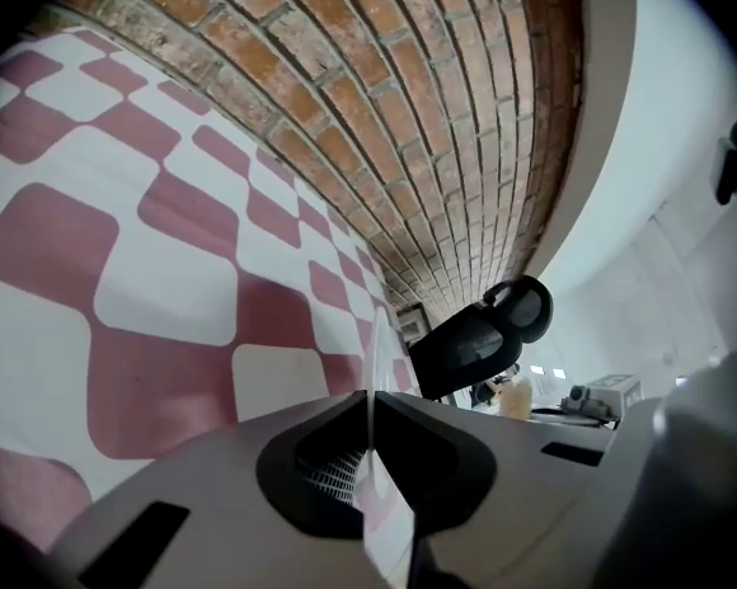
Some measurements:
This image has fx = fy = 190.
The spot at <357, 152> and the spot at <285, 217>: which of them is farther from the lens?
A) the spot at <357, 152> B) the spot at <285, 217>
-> A
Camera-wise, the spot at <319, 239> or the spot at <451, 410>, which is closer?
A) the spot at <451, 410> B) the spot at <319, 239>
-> A
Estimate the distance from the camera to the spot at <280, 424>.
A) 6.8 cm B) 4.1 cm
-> A
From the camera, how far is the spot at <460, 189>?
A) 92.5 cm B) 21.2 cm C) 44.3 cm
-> C
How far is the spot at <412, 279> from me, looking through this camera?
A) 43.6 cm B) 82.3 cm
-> B
